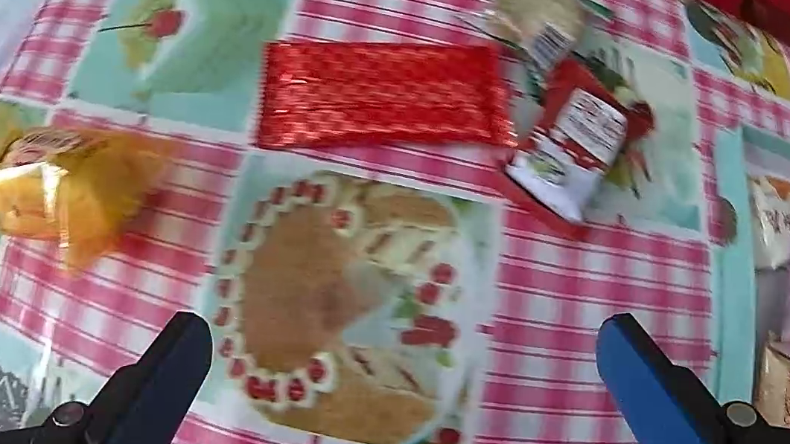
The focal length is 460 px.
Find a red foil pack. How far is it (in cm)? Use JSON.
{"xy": [326, 93], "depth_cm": 21.1}
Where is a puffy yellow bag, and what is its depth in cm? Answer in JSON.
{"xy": [74, 187], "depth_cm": 14.4}
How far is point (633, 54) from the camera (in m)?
0.250
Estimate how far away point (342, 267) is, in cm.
18.9
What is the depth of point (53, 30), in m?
0.215
